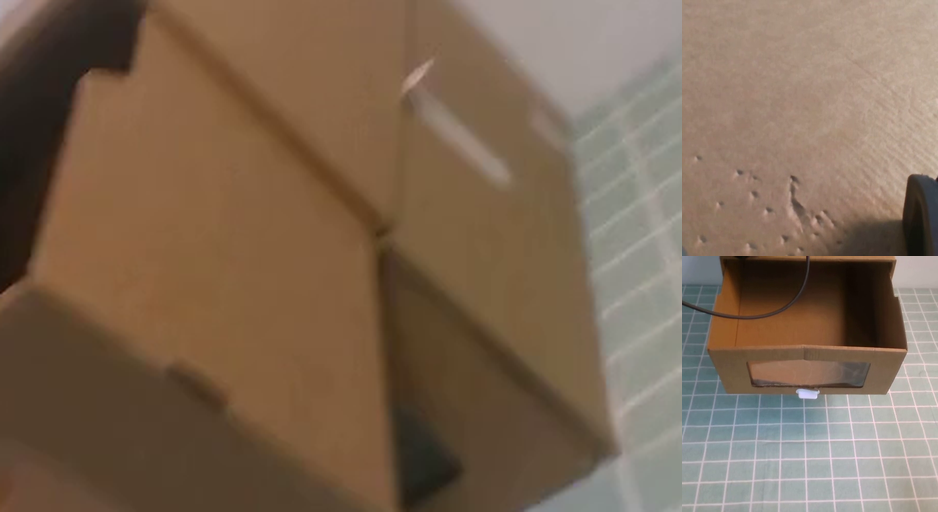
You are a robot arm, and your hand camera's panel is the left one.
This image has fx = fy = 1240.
Operator: Ranking the spot at (247, 323) and the spot at (235, 40) by distance from the camera, which comes out farther? Format: JSON
Robot: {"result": "spot at (235, 40)"}
Operator: Let me know the depth of the drawer at (192, 319). Measure in centimetres. Format: JSON
Robot: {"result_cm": 32.5}
Operator: Which one is closer up, the spot at (351, 510) or the spot at (413, 186)? Format: JSON
Robot: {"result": "spot at (351, 510)"}
Operator: Which one is more distant from the lens: the spot at (524, 118) or the spot at (421, 424)? Format: JSON
Robot: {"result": "spot at (524, 118)"}
Operator: Need depth of the spot at (382, 325) from the camera. Measure in centimetres. Format: JSON
Robot: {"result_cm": 46.6}
Operator: Measure how far the spot at (351, 510) and the drawer at (192, 319) are from each other. Measure in centimetres. Format: JSON
Robot: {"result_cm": 6.9}
Operator: what's the real distance the spot at (413, 186) to the spot at (247, 323)
Measure in centimetres. Format: JSON
Robot: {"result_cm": 16.7}
